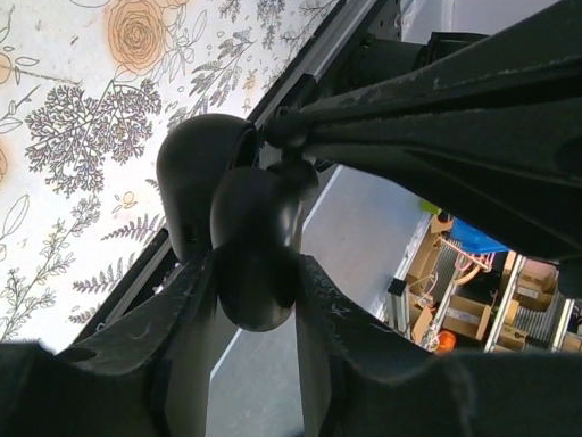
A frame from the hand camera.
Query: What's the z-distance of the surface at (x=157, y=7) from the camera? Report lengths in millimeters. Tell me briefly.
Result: 255mm, roughly.
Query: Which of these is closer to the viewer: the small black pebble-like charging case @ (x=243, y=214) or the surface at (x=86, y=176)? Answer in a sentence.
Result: The closer one is the small black pebble-like charging case @ (x=243, y=214).
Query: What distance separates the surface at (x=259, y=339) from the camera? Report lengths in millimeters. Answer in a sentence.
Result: I'd say 475mm.
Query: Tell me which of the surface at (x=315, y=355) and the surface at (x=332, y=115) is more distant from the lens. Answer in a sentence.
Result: The surface at (x=332, y=115) is the farther one.
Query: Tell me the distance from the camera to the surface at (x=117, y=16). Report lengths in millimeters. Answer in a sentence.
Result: It's about 235mm away.
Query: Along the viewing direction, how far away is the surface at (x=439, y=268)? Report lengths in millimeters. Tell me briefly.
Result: Somewhere near 3986mm.
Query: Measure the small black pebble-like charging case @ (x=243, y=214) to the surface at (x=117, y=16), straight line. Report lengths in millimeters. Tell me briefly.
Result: roughly 173mm
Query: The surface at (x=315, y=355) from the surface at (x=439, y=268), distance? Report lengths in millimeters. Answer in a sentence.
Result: It comes to 4081mm.
